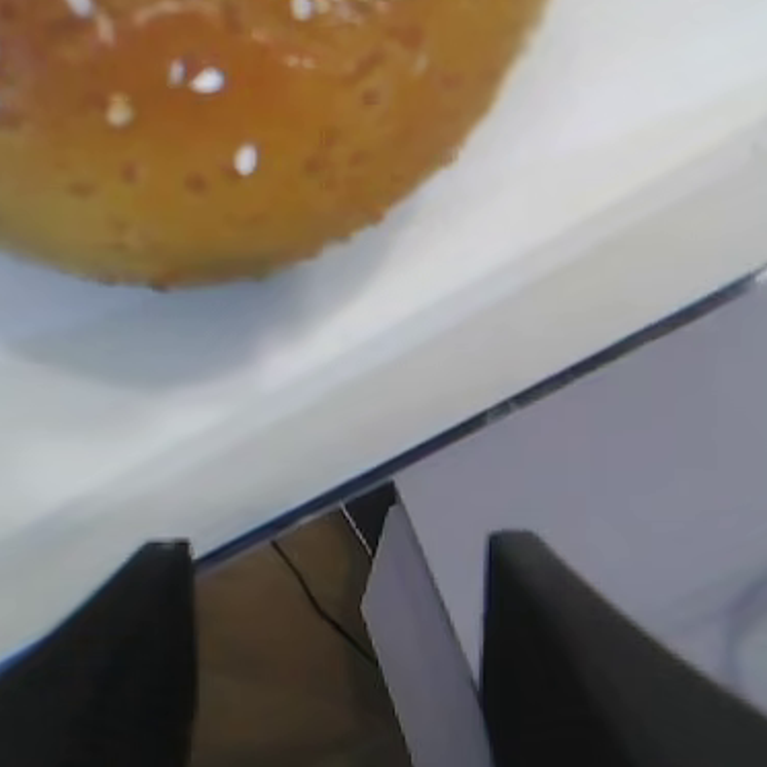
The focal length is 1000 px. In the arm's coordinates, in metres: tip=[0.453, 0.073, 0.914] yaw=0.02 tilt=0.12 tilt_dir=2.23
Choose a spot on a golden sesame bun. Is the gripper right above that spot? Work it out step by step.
Golden sesame bun: pixel (110, 124)
Where the gripper would land: (346, 520)
Gap right in the image ≈ -0.021 m
Gap up in the image ≈ 0.060 m
Image right, in the arm's axes = (cos(yaw), sin(yaw)) = (cos(0.02), sin(0.02)) = (1.000, 0.020)
Image up, in the arm's axes = (-sin(yaw), cos(yaw)) = (-0.020, 1.000)
Move = gap right × image right + gap up × image up = -0.021 × (1.000, 0.020) + 0.060 × (-0.020, 1.000) = (-0.022, 0.060) m
New position = tip + move = (0.453, 0.073) + (-0.022, 0.060) = (0.431, 0.133) m
Distance to move = √((-0.022)² + 0.060²) = 0.064 m
Lined up (within 0.02 m)? 0.064 ≥ 0.02, so no
